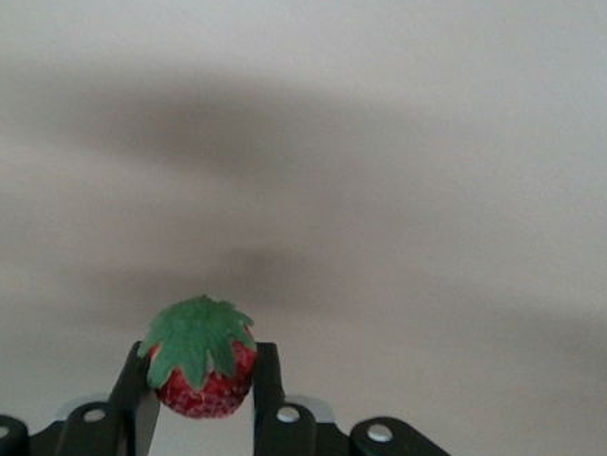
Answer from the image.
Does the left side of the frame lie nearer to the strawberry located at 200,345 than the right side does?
yes
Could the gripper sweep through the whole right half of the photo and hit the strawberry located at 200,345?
no
